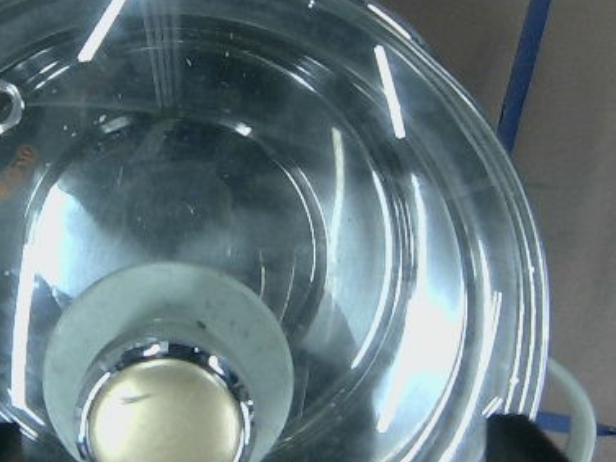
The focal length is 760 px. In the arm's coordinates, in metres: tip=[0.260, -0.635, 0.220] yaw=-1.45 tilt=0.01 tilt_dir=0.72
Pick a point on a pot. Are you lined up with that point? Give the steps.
Pot: at (165, 315)
Where the gripper would land: (244, 395)
Gap right in the picture ≈ -0.019 m
Gap up in the picture ≈ 0.015 m
Picture right, in the arm's axes = (cos(yaw), sin(yaw)) = (cos(-1.45), sin(-1.45)) = (0.121, -0.993)
Picture up, in the arm's axes = (-sin(yaw), cos(yaw)) = (0.993, 0.121)
Move = gap right × picture right + gap up × picture up = -0.019 × (0.121, -0.993) + 0.015 × (0.993, 0.121) = (0.013, 0.021) m
Target = tip + move = (0.260, -0.635) + (0.013, 0.021) = (0.273, -0.614) m
Length of the move = √(0.013² + 0.021²) = 0.025 m
Lined up (within 0.02 m)? 0.025 ≥ 0.02, so no
